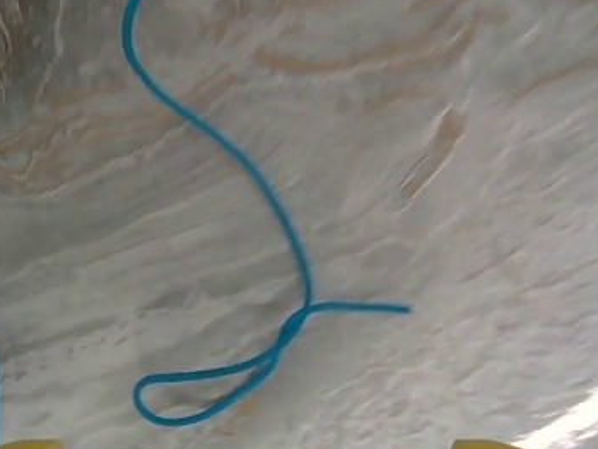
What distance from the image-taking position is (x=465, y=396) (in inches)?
6.54

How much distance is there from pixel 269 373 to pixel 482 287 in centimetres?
5.6

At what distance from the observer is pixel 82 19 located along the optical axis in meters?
0.17

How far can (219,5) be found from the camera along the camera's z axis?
0.17 m

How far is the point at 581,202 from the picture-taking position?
166 millimetres

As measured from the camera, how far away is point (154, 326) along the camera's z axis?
16.6 cm

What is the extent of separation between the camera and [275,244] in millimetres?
166

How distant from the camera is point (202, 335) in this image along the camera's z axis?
6.53 inches

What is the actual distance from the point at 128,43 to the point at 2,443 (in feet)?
0.35

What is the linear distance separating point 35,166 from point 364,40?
88 mm

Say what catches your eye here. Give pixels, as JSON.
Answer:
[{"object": "knotted blue strand", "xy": [209, 130]}]

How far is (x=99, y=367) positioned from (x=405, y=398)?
76 mm

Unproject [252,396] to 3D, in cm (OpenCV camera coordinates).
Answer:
(-1.2, 4.3, 16.6)

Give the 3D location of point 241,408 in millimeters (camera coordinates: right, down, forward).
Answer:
(-14, 46, 166)

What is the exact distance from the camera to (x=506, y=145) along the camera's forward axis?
166mm
